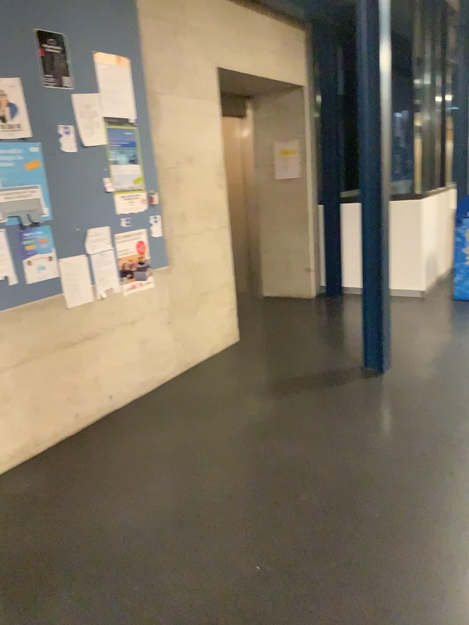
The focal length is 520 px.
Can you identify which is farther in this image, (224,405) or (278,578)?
(224,405)

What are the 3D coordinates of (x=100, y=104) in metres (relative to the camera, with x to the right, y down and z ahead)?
(-0.81, -1.22, 3.17)

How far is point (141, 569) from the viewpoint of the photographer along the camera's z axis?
6.58 ft

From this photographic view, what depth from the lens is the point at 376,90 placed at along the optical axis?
3.33m

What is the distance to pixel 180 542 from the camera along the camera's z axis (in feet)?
7.04

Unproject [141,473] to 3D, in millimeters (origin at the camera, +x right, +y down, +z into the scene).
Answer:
(-472, 865, 2676)

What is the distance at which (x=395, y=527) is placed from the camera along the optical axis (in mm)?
2139

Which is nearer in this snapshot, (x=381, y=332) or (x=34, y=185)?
(x=34, y=185)

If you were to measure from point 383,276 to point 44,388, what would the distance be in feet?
7.48

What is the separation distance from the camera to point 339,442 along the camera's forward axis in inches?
112

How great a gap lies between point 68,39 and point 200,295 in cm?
200

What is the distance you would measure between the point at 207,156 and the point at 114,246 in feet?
4.03

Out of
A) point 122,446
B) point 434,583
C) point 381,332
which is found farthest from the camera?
point 381,332

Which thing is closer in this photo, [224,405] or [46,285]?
[46,285]

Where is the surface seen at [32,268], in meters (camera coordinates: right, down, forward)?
(-1.10, -0.20, 2.84)

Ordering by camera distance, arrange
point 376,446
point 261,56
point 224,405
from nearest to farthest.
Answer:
point 376,446 → point 224,405 → point 261,56

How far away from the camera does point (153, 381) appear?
148 inches

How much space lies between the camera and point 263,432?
3020 mm

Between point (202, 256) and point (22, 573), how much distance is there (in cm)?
264

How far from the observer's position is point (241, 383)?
3.75m

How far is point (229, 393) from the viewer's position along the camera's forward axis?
142 inches

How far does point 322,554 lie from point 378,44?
2.95 m

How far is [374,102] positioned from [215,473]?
2.48m
